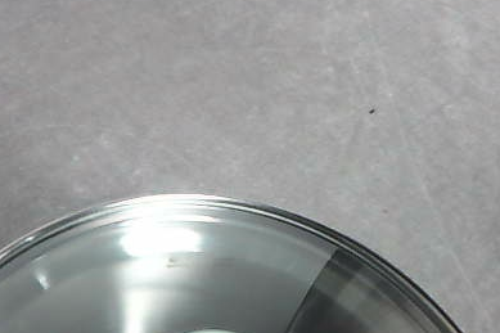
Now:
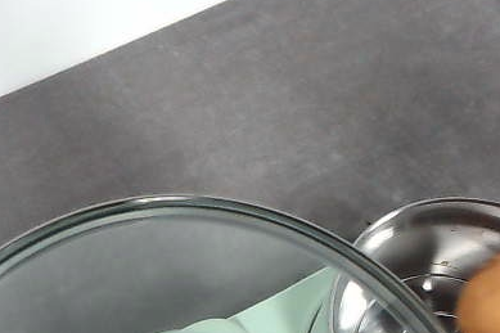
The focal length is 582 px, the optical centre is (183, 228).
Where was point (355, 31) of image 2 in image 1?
[108, 34]
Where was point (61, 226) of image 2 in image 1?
moved
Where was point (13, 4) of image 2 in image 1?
out of view
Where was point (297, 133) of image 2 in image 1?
[26, 162]
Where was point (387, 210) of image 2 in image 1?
hidden
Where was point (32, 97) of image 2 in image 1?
out of view
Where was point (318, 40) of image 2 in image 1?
[60, 47]
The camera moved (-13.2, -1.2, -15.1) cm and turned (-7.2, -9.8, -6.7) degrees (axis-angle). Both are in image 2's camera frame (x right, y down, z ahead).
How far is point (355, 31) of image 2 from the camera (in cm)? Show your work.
In image 1: (108, 34)
Lens distortion: small
Without the rotation = (108, 34) rotated by (7.2, 9.8, 6.7) degrees = (235, -52)
Disparity in x = 235 - 355 = -120 px
Pixels from centre = 235 - 183 = 52 px
Depth = (focal length · move right - pixels from centre · move ahead) / disparity = (582 · (-13.2) - 52 · (-15.1)) / (-120) = (-7682.4 - (-785.2)) / (-120) = -6897.2 / (-120) = 57.5 cm
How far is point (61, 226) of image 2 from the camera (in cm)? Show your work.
In image 1: it moved, so can't triangulate
Depth ≈ 17.2 cm
